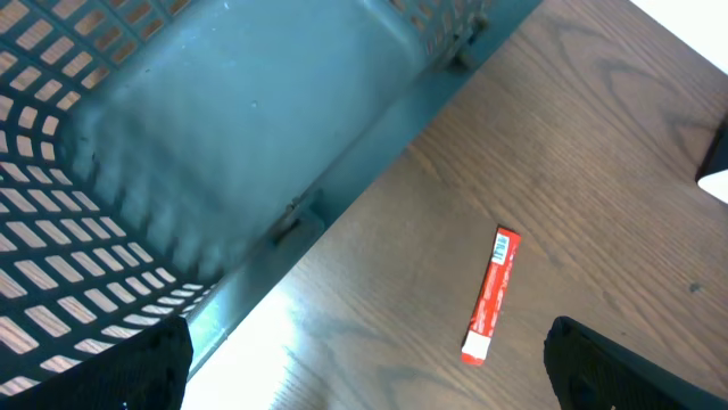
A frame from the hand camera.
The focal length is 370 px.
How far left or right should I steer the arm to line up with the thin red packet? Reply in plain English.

The lateral offset of the thin red packet from the gripper fingertips is 13.5 cm right.

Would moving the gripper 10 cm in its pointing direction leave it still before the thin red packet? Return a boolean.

true

